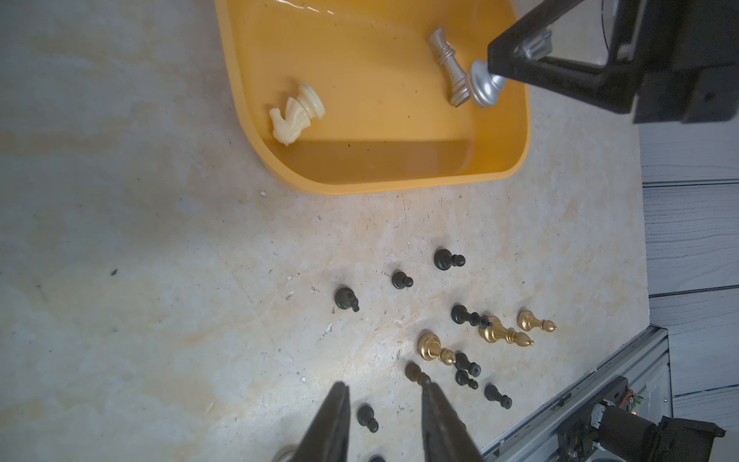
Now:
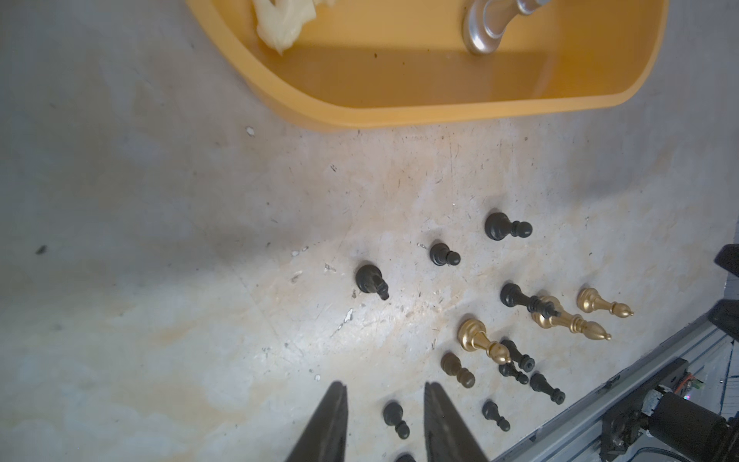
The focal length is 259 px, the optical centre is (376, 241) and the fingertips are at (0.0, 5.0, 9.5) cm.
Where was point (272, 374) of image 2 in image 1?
[267, 375]
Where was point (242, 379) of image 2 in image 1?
[243, 377]
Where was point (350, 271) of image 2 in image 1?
[330, 292]
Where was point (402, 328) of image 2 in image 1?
[371, 340]
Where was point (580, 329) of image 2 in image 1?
[513, 339]
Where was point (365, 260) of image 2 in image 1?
[342, 284]
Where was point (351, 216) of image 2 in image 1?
[331, 251]
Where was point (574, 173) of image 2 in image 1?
[501, 221]
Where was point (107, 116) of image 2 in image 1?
[171, 184]
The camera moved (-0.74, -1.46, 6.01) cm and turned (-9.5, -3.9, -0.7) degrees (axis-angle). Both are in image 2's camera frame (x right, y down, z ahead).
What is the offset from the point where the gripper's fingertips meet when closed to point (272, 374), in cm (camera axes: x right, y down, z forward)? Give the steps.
Match in image 1: (267, 375)
Lens distortion: small
Without the rotation = (267, 375) rotated by (9.5, 3.9, 0.7) degrees = (292, 321)
Parallax in y = 321 - 374 = -53 px
Pixels from centre = 321 - 241 = 80 px
Depth = (focal length × move down - pixels from centre × move ahead) / parallax = (259 × (-1.46) - 80 × 6.01) / (-53) = (-378.14 - 480.8) / (-53) = -858.94 / (-53) = 16.2 cm
Right of the camera ≈ -6.5 cm
Down from the camera ≈ 7.8 cm
From the fingertips = (right, down, depth) - fingertips = (-6.5, 7.8, 16.2) - (0.0, 5.0, 9.5) = (-6.5, 2.8, 6.7) cm
Between the fingers? no
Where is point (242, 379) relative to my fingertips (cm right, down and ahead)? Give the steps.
Match in image 1: (243, 377)
Lens distortion: small
Without the rotation = (243, 377) rotated by (9.5, 3.9, 0.7) degrees = (271, 322)
Parallax in y = 322 - 379 = -57 px
Pixels from centre = 322 - 241 = 81 px
Depth = (focal length × move down - pixels from centre × move ahead) / parallax = (259 × (-1.46) - 81 × 6.01) / (-57) = (-378.14 - 486.81) / (-57) = -864.95 / (-57) = 15.2 cm
Right of the camera ≈ -7.9 cm
Down from the camera ≈ 7.6 cm
From the fingertips = (right, down, depth) - fingertips = (-7.9, 7.6, 15.2) - (0.0, 5.0, 9.5) = (-7.9, 2.6, 5.7) cm
Between the fingers? no
